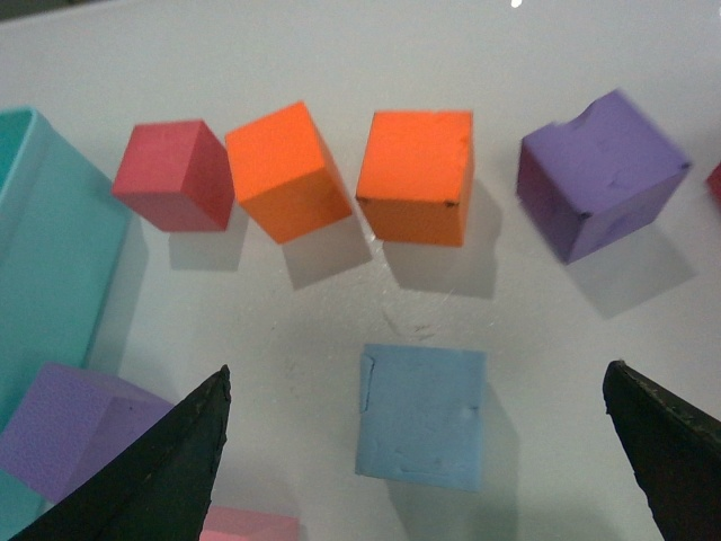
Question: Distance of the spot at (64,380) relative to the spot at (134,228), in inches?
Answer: 6.3 inches.

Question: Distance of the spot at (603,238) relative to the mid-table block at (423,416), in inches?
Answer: 6.0 inches.

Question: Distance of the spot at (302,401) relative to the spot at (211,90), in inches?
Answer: 12.2 inches.

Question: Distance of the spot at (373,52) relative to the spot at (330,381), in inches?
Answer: 11.0 inches.

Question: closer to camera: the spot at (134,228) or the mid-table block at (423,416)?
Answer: The mid-table block at (423,416).

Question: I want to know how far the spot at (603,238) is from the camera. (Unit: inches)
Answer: 10.2 inches.

